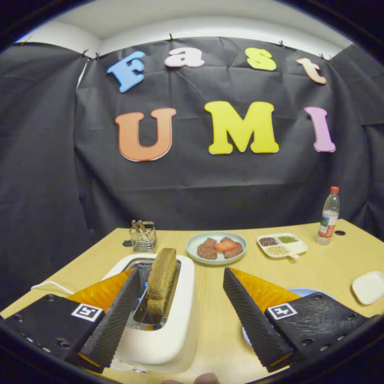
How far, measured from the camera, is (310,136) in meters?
0.72

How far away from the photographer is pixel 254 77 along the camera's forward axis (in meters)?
0.70

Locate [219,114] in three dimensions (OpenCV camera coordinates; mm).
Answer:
(143, -444, 774)

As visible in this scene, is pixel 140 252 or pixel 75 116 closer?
pixel 140 252

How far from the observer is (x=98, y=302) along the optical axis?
0.07 metres

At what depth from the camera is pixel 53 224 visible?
0.62m

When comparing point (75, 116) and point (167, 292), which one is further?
point (75, 116)

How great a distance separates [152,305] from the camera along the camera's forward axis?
0.12 metres

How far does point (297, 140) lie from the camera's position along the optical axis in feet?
2.42

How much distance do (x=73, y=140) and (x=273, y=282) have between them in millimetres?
1134

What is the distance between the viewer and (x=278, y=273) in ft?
1.19

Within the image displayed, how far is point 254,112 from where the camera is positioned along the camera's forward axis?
2.462 ft

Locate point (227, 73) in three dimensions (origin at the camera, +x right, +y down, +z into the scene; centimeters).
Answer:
(20.5, -76.6, 71.7)

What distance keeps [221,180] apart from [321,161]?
1.982 feet

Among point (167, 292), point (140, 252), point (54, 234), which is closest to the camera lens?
point (167, 292)

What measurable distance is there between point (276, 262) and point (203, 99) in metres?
0.88

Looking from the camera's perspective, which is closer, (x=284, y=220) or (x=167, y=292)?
(x=167, y=292)

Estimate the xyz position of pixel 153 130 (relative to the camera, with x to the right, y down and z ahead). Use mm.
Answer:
(-192, -360, 813)

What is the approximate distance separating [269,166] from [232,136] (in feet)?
0.81

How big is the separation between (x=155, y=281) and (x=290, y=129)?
3.104 feet

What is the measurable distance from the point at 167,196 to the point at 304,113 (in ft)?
3.07

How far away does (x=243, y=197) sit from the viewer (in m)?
0.82

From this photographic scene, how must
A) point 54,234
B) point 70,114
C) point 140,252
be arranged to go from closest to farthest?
point 140,252, point 54,234, point 70,114
